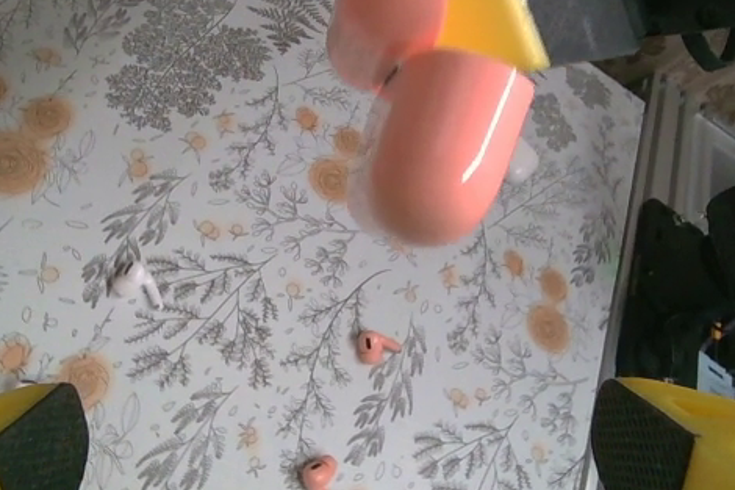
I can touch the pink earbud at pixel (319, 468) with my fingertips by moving 0.7 centimeters to the left, 22.2 centimeters down and 17.1 centimeters forward.
